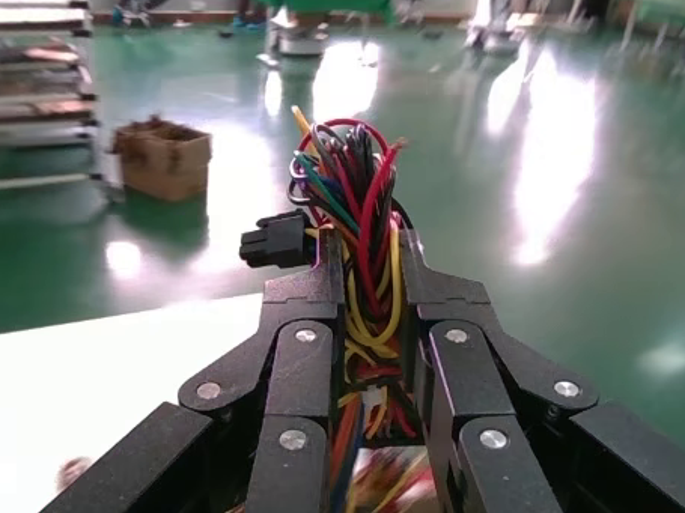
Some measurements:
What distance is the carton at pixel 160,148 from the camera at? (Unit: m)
2.770 m.
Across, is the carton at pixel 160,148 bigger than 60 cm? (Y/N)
N.
